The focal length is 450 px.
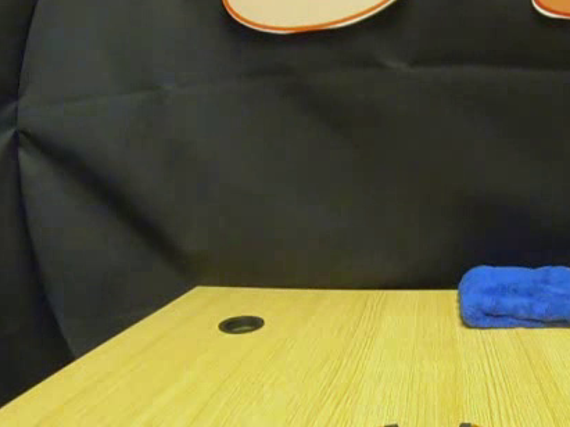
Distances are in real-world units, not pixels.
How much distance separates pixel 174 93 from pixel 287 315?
368 millimetres

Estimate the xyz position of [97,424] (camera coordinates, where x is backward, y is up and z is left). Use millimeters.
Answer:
(-295, -178, 163)

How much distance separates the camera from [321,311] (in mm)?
541

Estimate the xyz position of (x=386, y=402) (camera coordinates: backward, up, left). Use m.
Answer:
(-0.309, -0.167, -0.071)

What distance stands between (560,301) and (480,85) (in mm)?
302

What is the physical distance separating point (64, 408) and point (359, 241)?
0.420 metres

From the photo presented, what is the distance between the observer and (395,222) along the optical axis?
552 millimetres

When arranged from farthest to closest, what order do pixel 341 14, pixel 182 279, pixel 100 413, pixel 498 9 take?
pixel 182 279, pixel 341 14, pixel 498 9, pixel 100 413

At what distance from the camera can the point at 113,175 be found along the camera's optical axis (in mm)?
629

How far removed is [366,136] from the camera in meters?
0.533

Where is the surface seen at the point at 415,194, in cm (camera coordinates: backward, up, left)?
(-53.4, 2.8, -16.1)

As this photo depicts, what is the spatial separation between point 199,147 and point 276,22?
0.691ft

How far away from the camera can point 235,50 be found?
1.820 ft

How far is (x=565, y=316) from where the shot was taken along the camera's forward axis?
0.388m

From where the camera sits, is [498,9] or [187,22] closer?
[498,9]

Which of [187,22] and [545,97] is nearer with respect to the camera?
[545,97]

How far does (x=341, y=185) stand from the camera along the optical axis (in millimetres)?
559

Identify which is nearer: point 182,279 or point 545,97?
point 545,97

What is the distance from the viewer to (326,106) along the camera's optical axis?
538mm

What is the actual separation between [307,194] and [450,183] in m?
0.183

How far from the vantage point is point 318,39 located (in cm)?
51.9

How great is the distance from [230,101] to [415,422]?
18.77 inches

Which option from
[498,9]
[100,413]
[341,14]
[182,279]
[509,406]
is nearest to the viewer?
[509,406]
